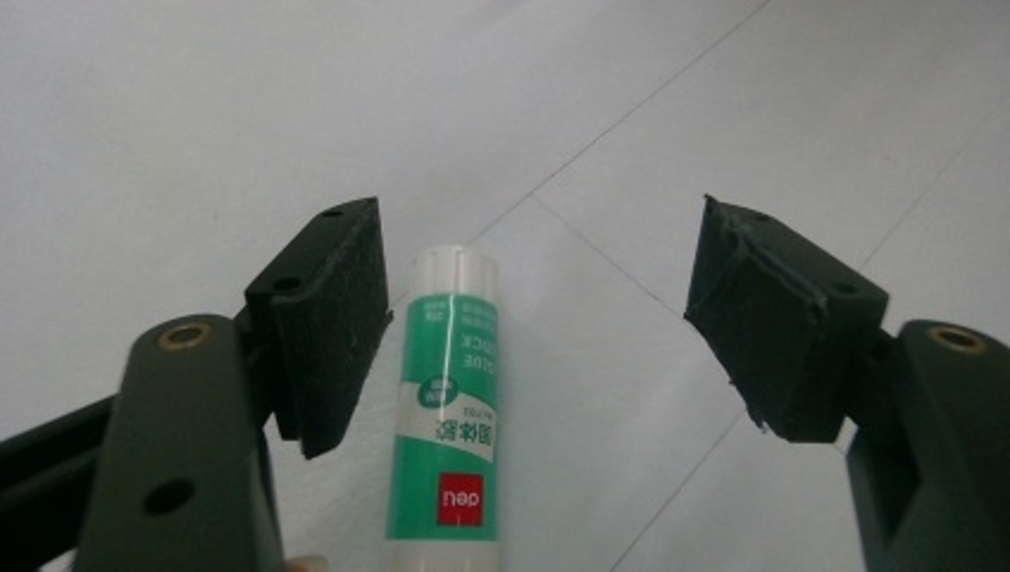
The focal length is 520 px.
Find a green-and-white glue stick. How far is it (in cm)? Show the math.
Position in the image: (444, 504)
Opposite edges: (398, 408), (494, 408)
Apparent span = 494 − 398 = 96 px
True span ≈ 2.2 cm
Depth = focal length × true span / apparent span = 520 × 2.2 / 96 = 11.9 cm
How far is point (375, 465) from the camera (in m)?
0.136
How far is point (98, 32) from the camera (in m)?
0.218
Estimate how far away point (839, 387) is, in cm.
7.9
